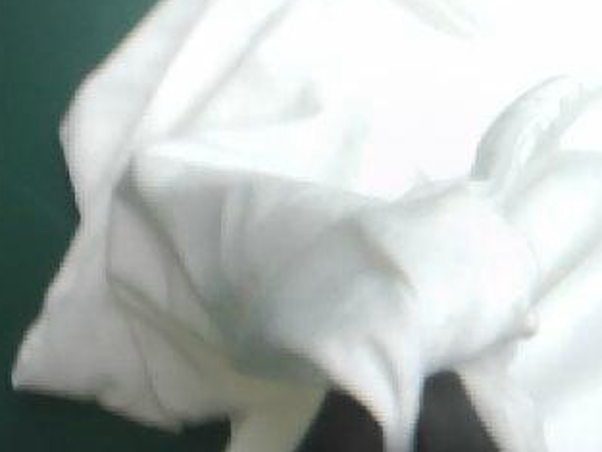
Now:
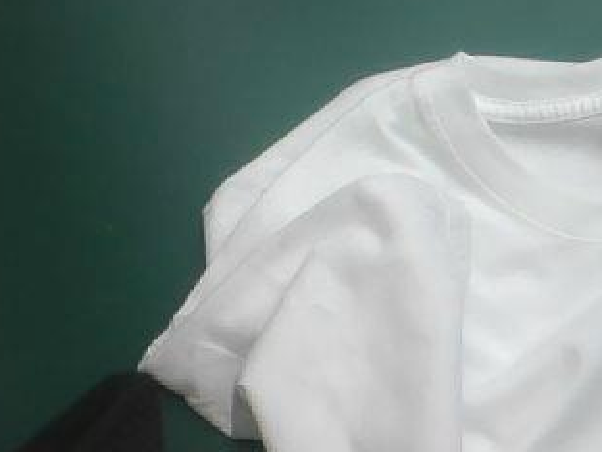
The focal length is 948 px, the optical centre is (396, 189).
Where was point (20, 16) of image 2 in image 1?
out of view
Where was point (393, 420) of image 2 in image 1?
out of view
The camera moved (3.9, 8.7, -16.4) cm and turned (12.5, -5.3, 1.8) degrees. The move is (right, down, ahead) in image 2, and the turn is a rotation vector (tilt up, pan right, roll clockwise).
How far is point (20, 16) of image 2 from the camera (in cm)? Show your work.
Match in image 1: out of view, so can't triangulate
Estimated depth: about 47.7 cm
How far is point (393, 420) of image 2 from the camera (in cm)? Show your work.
Match in image 1: out of view, so can't triangulate
Estimated depth: about 34.8 cm
